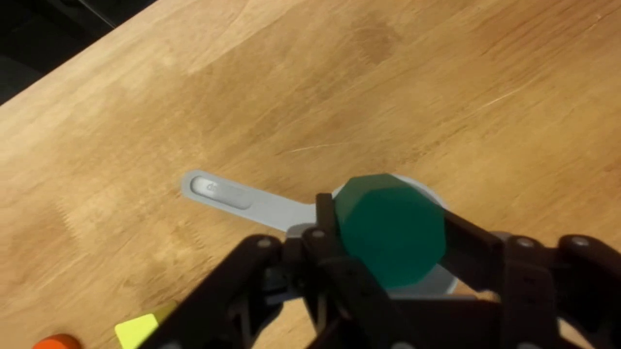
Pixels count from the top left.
Query: Please report the distance between the lens and the surface at (235, 150). In cm, please.
Result: 27.4 cm
Query: closest to cam between the surface at (360, 183) and the surface at (282, 254)?
Result: The surface at (282, 254)
Query: Find the distance between the surface at (77, 314) and the camera. In cm, please.
Result: 27.3 cm
Query: Distance of the surface at (556, 191) from the lens? In cm, please.
Result: 25.3 cm
Query: Please report the distance between the lens and the surface at (386, 28). In cm, please.
Result: 27.3 cm
Query: What's the 3D distance the surface at (360, 183) to the surface at (235, 150)? In cm, please.
Result: 14.6 cm
Query: Report the depth value at the surface at (506, 23). In cm, please.
Result: 26.7 cm
Query: How far would I have to move to get from the surface at (556, 191) to the surface at (386, 28) in a straight line? In cm, please.
Result: 17.2 cm
